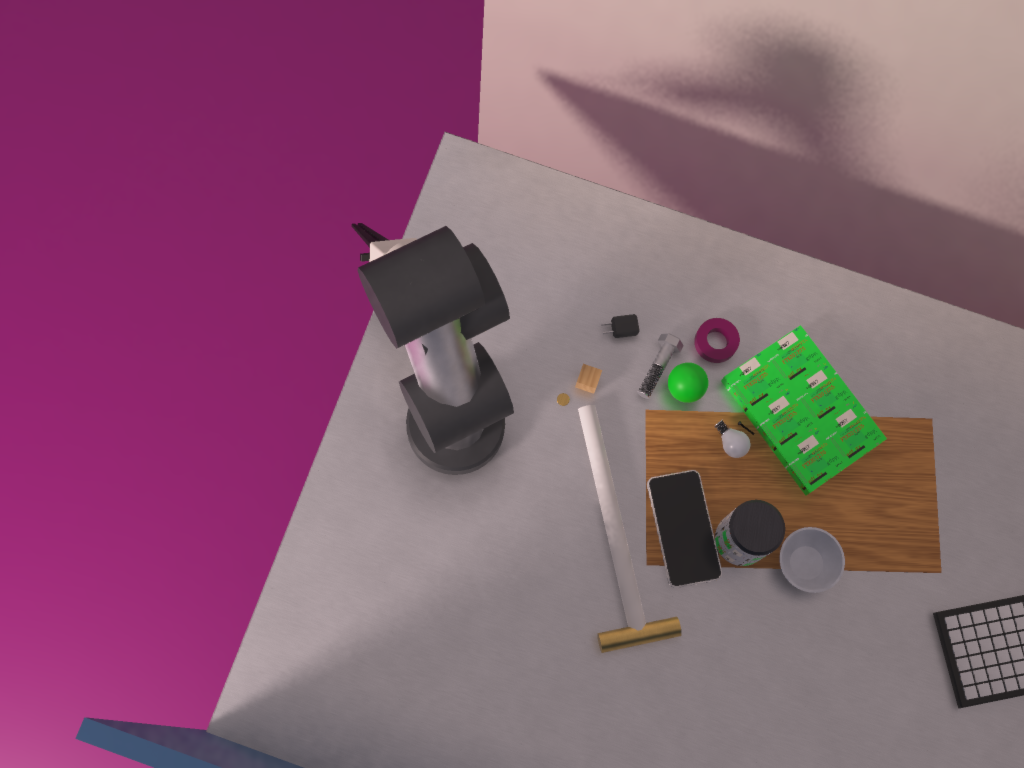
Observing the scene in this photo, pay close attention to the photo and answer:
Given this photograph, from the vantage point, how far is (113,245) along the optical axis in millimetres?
2684

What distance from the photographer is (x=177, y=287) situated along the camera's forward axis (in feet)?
8.752

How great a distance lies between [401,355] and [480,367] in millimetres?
257

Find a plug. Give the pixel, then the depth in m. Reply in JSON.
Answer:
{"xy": [623, 326], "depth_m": 1.963}

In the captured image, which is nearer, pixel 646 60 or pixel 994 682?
pixel 994 682

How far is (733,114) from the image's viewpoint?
2130 mm

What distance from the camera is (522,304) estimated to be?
78.17 inches

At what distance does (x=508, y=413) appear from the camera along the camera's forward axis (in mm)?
1762

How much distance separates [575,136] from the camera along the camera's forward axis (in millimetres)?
2384

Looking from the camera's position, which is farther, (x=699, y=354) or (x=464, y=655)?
(x=699, y=354)

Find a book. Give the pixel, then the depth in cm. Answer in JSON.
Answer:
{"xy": [803, 410], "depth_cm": 193.7}

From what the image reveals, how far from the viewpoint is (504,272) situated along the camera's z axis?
199.7 centimetres

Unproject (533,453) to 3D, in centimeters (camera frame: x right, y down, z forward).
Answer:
(3.0, 9.7, 192.9)

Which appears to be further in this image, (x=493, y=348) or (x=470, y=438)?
(x=493, y=348)

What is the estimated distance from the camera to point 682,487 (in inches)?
75.46

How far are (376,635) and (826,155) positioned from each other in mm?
1011

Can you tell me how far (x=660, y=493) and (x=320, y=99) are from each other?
4.196ft

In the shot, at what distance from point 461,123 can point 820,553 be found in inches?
50.23

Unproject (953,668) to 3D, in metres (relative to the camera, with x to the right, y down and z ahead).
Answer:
(0.596, 0.384, 1.863)
